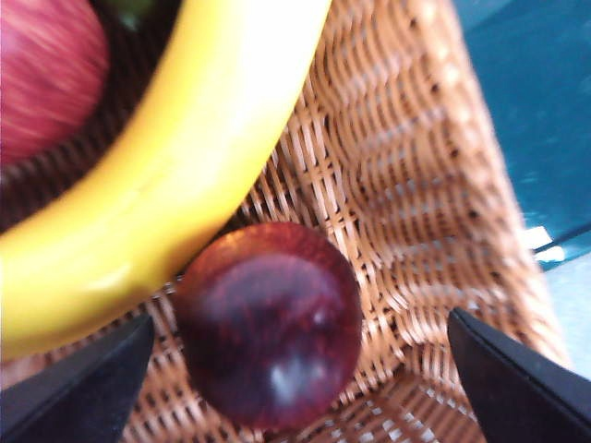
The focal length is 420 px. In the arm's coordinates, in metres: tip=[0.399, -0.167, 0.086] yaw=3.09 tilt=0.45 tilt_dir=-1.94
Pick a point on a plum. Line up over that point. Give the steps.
Plum: pixel (269, 323)
Going straight down, the gripper lands at: (305, 322)
Gap right in the picture ~ -0.011 m
Gap up in the picture ~ 0.001 m
Picture right, in the arm's axes = (cos(yaw), sin(yaw)) = (cos(3.09), sin(3.09)) = (-0.999, 0.052)
Picture up, in the arm's axes = (-sin(yaw), cos(yaw)) = (-0.052, -0.999)
Move = gap right * picture right + gap up * picture up = -0.011 * (-0.999, 0.052) + 0.001 * (-0.052, -0.999) = (0.011, -0.002) m
Goal = tip + move = (0.399, -0.167) + (0.011, -0.002) = (0.410, -0.169) m
Distance to move = sqrt(0.011**2 + (-0.002)**2) = 0.011 m
Lined up already (within 0.02 m)? 0.011 < 0.02, so yes
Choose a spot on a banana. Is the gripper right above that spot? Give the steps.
Banana: pixel (167, 185)
Going straight down, the gripper lands at: (305, 322)
Gap right in the picture ~ -0.039 m
Gap up in the picture ~ 0.040 m
Picture right, in the arm's axes = (cos(yaw), sin(yaw)) = (cos(3.09), sin(3.09)) = (-0.999, 0.052)
Picture up, in the arm's axes = (-sin(yaw), cos(yaw)) = (-0.052, -0.999)
Move = gap right * picture right + gap up * picture up = -0.039 * (-0.999, 0.052) + 0.040 * (-0.052, -0.999) = (0.037, -0.042) m
Goal = tip + move = (0.399, -0.167) + (0.037, -0.042) = (0.436, -0.209) m
Distance to move = sqrt(0.037**2 + (-0.042)**2) = 0.056 m
Lined up (within 0.02 m)? 0.056 >= 0.02, so no
